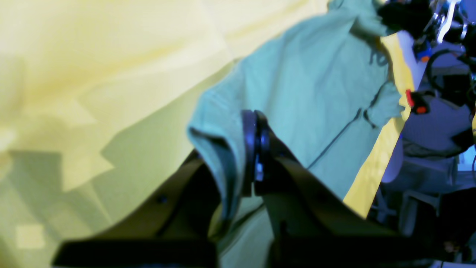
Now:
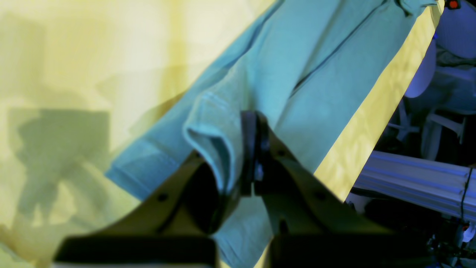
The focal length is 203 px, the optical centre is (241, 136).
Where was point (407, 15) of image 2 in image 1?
[373, 127]
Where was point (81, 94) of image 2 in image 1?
[140, 188]
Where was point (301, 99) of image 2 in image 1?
hidden
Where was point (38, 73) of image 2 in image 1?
[116, 172]
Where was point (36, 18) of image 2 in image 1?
[126, 135]
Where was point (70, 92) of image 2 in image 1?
[133, 187]
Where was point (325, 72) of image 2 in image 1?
[315, 171]
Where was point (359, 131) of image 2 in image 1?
hidden
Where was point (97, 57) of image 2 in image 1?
[158, 161]
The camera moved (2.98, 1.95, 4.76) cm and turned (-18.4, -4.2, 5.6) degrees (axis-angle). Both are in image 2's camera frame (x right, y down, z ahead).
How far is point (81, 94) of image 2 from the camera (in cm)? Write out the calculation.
Match in image 1: (140, 188)
Lens distortion: small
Corrected for the turn = (140, 188) rotated by (18.4, 4.2, -5.6) degrees = (163, 129)
Parallax in x = 163 - 81 = 82 px
Pixels from centre = 163 - 241 = -78 px
Depth = (focal length * move right - pixels from centre * move ahead) / parallax = (203 * 2.98 - (-78) * 4.76) / 82 = (604.94 - (-371.28)) / 82 = 976.22 / 82 = 11.9 cm
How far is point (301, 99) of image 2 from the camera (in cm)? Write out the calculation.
Match in image 1: hidden, so can't triangulate
Depth: about 21.6 cm
